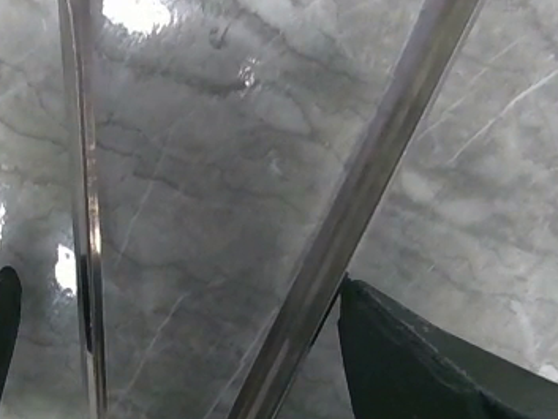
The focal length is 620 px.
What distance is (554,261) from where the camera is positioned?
0.556 feet

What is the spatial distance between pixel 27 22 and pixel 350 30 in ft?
0.24

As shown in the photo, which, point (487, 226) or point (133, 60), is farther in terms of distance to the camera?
point (487, 226)

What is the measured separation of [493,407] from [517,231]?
0.10m

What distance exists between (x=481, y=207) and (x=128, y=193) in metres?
0.09

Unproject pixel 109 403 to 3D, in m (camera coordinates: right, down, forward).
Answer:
(-0.044, 0.051, 0.158)

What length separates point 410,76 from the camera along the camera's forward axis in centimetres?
15.3

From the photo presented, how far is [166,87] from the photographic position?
144 mm

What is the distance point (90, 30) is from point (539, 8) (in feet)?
0.35

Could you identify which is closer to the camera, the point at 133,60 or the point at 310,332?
the point at 133,60

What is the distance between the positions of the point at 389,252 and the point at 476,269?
2.4cm

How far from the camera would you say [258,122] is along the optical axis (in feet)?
0.49

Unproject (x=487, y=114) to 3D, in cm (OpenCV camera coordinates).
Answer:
(5.0, -2.3, 15.8)

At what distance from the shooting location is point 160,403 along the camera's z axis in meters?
0.16

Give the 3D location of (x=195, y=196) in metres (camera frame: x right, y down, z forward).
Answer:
(-0.021, -0.003, 0.150)

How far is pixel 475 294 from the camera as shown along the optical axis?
6.61 inches

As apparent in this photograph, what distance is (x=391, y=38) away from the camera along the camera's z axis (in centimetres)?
15.0

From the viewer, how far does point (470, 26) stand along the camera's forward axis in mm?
153

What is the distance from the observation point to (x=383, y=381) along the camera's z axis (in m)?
0.12

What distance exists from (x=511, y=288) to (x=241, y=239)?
0.07 m
